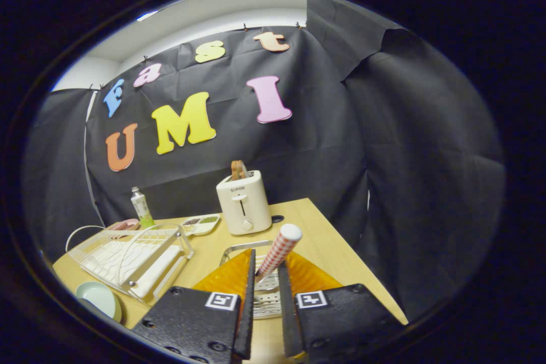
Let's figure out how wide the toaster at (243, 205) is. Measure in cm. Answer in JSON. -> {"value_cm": 12.2}
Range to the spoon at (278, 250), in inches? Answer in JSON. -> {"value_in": 3.5}
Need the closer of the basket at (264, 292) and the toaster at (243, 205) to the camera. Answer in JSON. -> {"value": "basket"}
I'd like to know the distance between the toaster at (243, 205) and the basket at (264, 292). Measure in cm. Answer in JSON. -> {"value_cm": 25.1}
